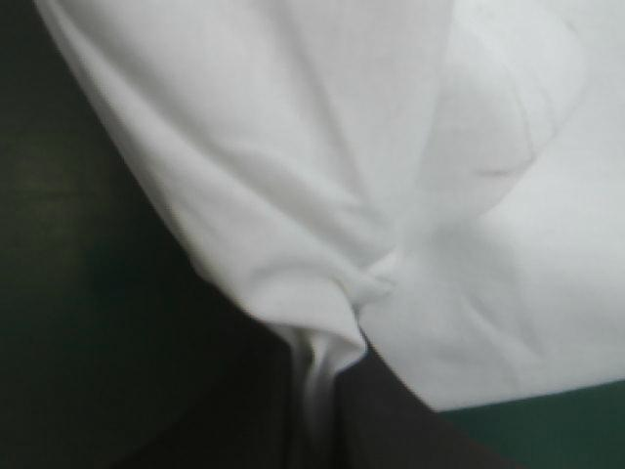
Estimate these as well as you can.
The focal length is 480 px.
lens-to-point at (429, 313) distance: 11 cm
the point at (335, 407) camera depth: 8 cm
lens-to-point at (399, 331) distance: 11 cm
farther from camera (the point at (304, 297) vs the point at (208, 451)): the point at (304, 297)
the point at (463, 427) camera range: 12 cm
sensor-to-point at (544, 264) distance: 12 cm
